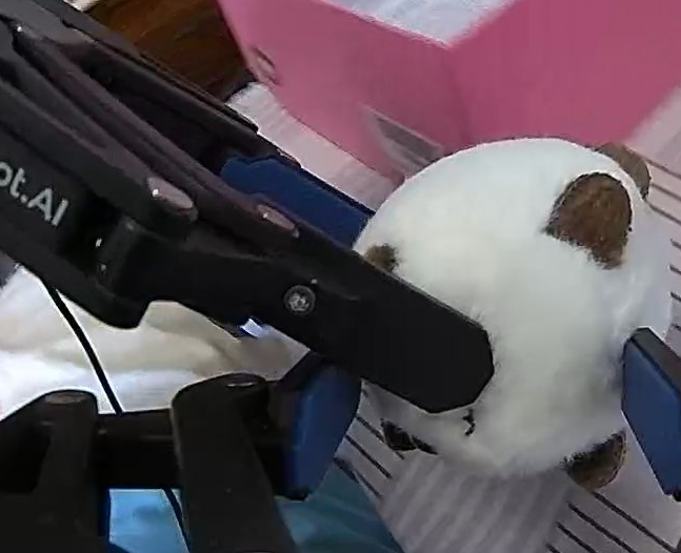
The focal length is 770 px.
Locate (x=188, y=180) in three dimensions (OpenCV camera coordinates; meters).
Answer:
(-0.023, -0.014, 0.118)

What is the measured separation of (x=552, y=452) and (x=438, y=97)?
0.504ft

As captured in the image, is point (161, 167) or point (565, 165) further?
point (565, 165)

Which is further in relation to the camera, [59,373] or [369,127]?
[59,373]

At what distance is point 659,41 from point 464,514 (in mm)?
221

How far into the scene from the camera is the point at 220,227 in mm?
116

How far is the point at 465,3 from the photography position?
0.449 m

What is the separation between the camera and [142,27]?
3.630 ft

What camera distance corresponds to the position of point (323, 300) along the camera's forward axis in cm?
12.1

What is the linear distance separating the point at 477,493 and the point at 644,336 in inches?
5.99

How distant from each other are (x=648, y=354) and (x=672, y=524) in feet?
0.464

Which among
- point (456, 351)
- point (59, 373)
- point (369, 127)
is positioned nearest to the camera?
point (456, 351)

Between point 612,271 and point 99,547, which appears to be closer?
point 99,547

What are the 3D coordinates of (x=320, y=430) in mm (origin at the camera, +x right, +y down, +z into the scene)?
(-3, 23, 117)

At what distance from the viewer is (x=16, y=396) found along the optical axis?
2.334 feet

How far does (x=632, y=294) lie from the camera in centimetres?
14.1

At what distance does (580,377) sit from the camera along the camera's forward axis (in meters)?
0.146

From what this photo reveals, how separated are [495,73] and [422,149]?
0.180 feet

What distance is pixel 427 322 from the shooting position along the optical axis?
0.134 metres

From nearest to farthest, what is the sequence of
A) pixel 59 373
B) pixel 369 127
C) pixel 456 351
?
pixel 456 351 < pixel 369 127 < pixel 59 373

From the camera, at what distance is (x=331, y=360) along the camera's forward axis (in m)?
0.129

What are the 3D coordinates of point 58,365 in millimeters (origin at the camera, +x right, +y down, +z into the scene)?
(-266, 88, 703)

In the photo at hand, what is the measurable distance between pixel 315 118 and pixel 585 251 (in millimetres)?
282
